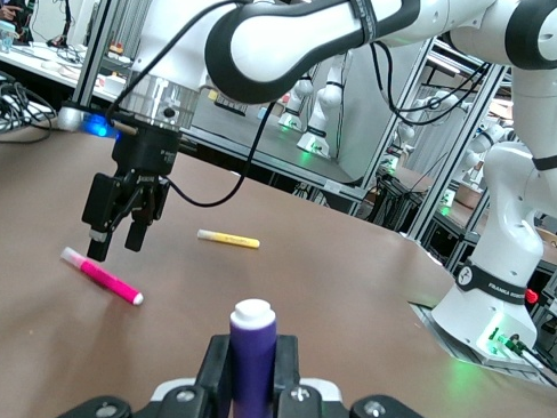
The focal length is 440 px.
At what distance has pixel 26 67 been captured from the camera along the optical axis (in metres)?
2.11

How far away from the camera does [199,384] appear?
0.13 metres

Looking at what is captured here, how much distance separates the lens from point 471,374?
0.79 m

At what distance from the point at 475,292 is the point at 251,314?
894mm

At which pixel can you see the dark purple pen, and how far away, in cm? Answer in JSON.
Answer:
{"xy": [252, 372], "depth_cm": 14.8}

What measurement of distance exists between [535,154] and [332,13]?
54.0 centimetres

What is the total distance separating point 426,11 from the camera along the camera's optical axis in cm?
51.6

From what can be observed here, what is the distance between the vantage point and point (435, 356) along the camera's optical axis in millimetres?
798

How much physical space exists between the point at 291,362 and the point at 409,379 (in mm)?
617

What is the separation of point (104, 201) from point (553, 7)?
0.63m

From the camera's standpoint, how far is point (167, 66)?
50.2cm

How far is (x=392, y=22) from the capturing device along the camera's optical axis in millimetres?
497

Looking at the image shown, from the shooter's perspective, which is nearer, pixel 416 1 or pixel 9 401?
pixel 9 401

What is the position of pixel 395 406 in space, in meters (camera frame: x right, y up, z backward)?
(0.030, -0.050, -0.113)

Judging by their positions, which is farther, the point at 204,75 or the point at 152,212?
the point at 152,212

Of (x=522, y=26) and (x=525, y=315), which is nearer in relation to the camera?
(x=522, y=26)

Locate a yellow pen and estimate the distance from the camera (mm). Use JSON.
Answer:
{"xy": [226, 240], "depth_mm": 917}

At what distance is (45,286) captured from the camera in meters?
0.56

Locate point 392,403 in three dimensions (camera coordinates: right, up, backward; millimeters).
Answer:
(29, -49, -113)
